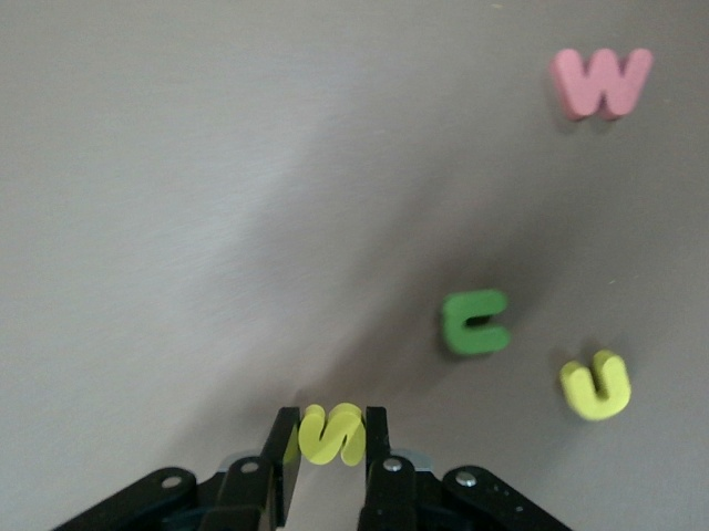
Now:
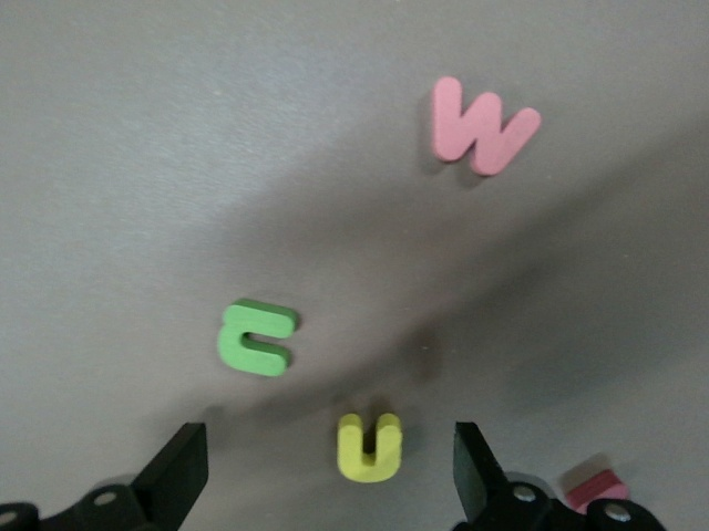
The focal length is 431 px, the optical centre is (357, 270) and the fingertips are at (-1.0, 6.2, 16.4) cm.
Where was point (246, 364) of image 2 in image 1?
[477, 345]
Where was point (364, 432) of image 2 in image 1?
[590, 373]
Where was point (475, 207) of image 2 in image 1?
[618, 146]
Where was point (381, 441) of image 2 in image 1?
[608, 376]
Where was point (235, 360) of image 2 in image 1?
[466, 345]
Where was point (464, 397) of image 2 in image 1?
[656, 309]
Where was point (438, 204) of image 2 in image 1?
[586, 155]
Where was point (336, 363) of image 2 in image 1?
[543, 321]
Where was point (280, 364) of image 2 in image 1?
[504, 336]
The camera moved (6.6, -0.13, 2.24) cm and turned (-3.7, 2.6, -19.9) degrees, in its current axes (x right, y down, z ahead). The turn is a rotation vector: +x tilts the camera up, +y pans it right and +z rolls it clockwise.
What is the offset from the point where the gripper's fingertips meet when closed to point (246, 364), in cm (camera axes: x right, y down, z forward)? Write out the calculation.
Match in image 1: (477, 345)
Lens distortion: small
Without the rotation = (477, 345) rotated by (3.7, -2.6, 19.9) degrees = (428, 349)
Shift in x = 428 - 246 = 182 px
Pixels from centre = 428 - 357 = 71 px
Depth = (focal length * move right - pixels from centre * move ahead) / shift = (431 * 6.6 - 71 * 2.24) / 182 = (2844.6 - 159.04) / 182 = 2685.56 / 182 = 14.8 cm
Right of the camera = (x - centre x) * depth / focal length = (246 - 357) * 14.8 / 431 = -3.8 cm
Down from the camera = (y - centre y) * depth / focal length = (364 - 270) * 14.8 / 431 = 3.2 cm
Offset = (right, down, depth) - fingertips = (-3.8, 3.2, 14.8) - (-1.0, 6.2, 16.4) = (-2.8, -3.0, -1.6) cm
Would closing now pinch that exact spot? no
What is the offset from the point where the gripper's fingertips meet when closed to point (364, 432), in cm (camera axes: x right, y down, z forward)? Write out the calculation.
Match in image 1: (590, 373)
Lens distortion: small
Without the rotation = (590, 373) rotated by (3.7, -2.6, 19.9) degrees = (520, 409)
Shift in x = 520 - 364 = 156 px
Pixels from centre = 520 - 357 = 163 px
Depth = (focal length * move right - pixels from centre * move ahead) / shift = (431 * 6.6 - 163 * 2.24) / 156 = (2844.6 - 365.12) / 156 = 2479.48 / 156 = 15.9 cm
Right of the camera = (x - centre x) * depth / focal length = (364 - 357) * 15.9 / 431 = 0.3 cm
Down from the camera = (y - centre y) * depth / focal length = (432 - 270) * 15.9 / 431 = 6.0 cm
Offset = (right, down, depth) - fingertips = (0.3, 6.0, 15.9) - (-1.0, 6.2, 16.4) = (1.3, -0.2, -0.5) cm
Would closing now pinch that exact spot? yes
